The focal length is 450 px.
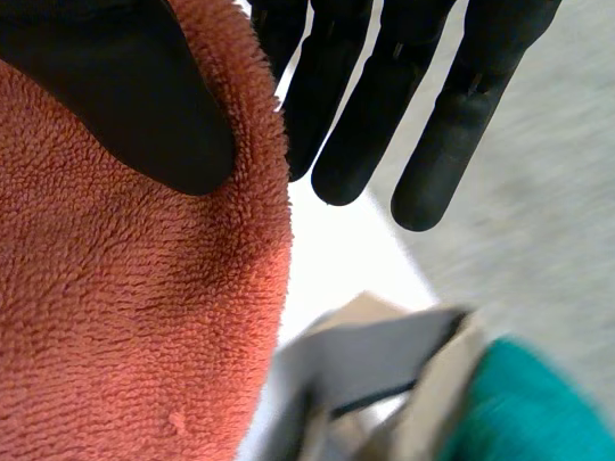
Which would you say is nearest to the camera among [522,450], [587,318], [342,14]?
[342,14]

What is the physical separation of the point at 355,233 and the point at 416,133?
16.1 centimetres

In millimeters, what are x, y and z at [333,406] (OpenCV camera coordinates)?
(13, 93, 240)

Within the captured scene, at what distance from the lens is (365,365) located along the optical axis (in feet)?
0.813

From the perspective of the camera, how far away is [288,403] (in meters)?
0.294

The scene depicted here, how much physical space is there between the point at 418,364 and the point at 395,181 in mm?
363

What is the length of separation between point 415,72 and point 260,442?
0.224 metres

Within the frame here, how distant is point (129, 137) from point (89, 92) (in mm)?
11

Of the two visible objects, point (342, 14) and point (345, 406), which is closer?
point (342, 14)

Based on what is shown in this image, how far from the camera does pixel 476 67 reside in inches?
4.51

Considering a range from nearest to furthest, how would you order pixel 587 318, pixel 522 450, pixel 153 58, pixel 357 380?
1. pixel 153 58
2. pixel 522 450
3. pixel 357 380
4. pixel 587 318

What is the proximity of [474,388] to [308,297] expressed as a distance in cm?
14.5

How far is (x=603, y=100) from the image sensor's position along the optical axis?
1.588 feet

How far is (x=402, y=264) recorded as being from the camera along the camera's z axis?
23.05 inches

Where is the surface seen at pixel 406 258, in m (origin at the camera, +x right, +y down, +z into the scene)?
(0.130, 0.037, 0.607)

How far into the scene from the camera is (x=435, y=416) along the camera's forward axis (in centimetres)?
24.8

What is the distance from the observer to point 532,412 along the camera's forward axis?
9.06 inches

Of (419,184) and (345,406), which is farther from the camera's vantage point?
(345,406)

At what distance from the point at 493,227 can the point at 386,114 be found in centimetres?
48.1

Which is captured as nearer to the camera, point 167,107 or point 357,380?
point 167,107

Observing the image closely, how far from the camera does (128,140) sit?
0.071 metres

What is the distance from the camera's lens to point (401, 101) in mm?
128

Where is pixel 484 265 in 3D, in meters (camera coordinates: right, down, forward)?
(0.222, 0.044, 0.577)
